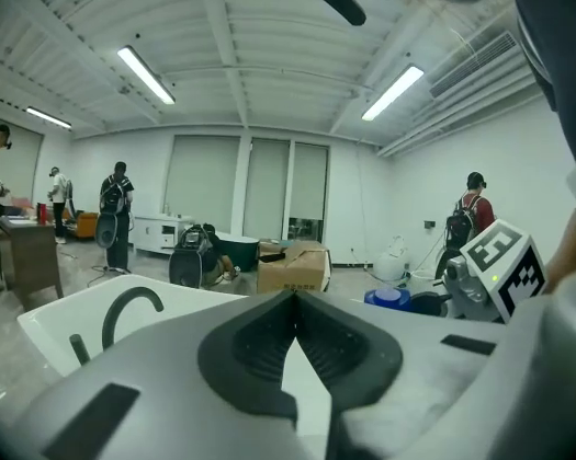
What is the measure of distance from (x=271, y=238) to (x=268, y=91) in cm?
279.7

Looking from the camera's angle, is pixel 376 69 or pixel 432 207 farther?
pixel 432 207

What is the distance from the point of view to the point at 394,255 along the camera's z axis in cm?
303.3

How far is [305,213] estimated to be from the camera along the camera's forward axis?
3.56 m

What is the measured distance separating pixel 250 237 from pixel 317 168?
6.882ft

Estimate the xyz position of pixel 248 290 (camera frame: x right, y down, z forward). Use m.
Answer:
(-0.526, 0.820, 2.170)

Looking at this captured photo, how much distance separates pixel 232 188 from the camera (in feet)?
10.88

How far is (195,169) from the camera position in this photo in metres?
3.19

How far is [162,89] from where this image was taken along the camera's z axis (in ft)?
4.91

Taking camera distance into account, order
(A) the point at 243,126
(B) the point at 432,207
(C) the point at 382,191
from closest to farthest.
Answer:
(B) the point at 432,207, (A) the point at 243,126, (C) the point at 382,191

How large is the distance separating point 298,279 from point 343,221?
2117 millimetres

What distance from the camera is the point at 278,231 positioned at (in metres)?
3.56

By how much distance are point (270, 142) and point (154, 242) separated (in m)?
3.10

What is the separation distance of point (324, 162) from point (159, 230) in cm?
363.6

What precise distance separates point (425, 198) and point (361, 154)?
5.654 ft

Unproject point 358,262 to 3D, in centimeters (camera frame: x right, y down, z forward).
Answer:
(162.5, 78.0, 370.0)

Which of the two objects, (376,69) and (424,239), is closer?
(376,69)

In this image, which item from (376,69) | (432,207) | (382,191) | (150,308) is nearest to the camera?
(150,308)

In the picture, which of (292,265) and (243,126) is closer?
(292,265)

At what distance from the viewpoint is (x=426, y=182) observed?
2.58 meters

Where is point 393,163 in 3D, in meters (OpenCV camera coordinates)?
(2.666, -1.629, 3.539)

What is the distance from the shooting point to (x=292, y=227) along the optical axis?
358.0 cm

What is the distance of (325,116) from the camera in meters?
2.77
